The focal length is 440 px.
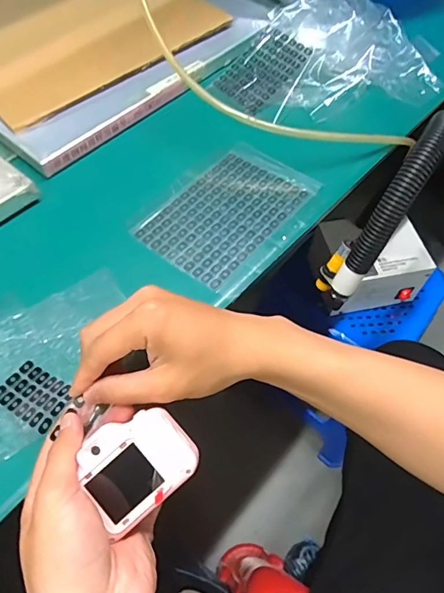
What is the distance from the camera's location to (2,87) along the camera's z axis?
608mm

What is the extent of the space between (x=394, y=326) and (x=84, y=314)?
1.838 ft

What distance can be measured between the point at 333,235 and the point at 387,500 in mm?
406

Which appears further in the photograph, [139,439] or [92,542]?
[139,439]

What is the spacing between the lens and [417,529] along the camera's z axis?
1.611 ft

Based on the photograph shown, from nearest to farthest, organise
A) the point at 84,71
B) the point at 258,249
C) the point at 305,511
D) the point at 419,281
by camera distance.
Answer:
the point at 258,249, the point at 84,71, the point at 419,281, the point at 305,511

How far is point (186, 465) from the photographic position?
276 millimetres

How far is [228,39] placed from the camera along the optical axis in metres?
0.623

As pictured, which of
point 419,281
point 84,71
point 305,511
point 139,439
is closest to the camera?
point 139,439

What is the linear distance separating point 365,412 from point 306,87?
1.395ft

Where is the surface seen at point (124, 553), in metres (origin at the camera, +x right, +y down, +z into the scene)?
(-0.059, 0.153, 0.263)

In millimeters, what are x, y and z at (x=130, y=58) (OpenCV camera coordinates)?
(-135, -352, 651)

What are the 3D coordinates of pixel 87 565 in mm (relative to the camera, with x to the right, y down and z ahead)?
(-73, 146, 238)

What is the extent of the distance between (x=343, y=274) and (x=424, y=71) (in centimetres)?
31.0

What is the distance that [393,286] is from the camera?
736 millimetres

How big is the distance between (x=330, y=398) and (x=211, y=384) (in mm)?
88

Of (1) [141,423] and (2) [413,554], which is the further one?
(2) [413,554]

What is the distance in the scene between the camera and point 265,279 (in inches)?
32.12

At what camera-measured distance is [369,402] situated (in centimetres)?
30.8

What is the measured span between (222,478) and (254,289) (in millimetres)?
489

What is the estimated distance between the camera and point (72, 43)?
0.624m

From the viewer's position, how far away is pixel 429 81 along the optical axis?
0.563 m

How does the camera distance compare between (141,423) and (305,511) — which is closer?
(141,423)
